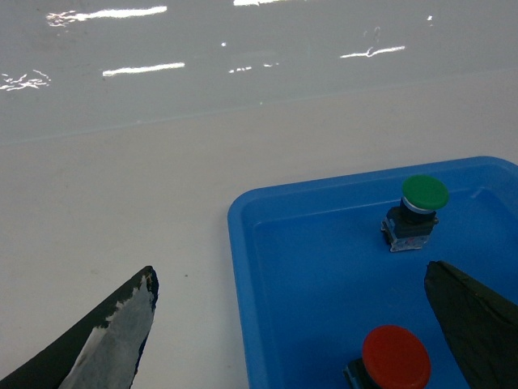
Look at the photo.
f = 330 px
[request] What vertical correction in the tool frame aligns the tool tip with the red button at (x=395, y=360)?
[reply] down: 102 millimeters
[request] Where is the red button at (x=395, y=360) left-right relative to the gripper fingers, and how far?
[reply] right: 66 millimeters
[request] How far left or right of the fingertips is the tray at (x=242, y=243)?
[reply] left: 28 millimeters
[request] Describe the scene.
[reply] A blue tray sits on a pale, flat surface, with two button-like parts inside it, one with a green top and one with a red top. Two dark gripper fingers reach in from the lower left and lower right. A grey surface with bright reflections runs along the top of the view.
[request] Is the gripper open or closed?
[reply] The gripper is open, with its two fingers spread apart.
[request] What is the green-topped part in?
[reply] The green-topped part is in the blue tray.
